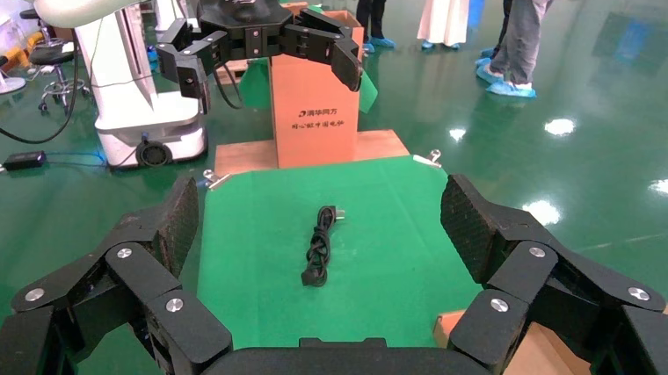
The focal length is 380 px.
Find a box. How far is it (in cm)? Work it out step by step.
Location: (315, 103)
Endpoints: (273, 112), (358, 108)
Size in pixels = √((358 − 273)² + (112 − 108)²) = 85 px
True size ≈ 42.3 cm
Distance = focal length × true size ÷ size in pixels = 380 × 42.3 ÷ 85 = 189.1 cm
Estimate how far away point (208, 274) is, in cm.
71.1
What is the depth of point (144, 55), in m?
2.187
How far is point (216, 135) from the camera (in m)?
2.558
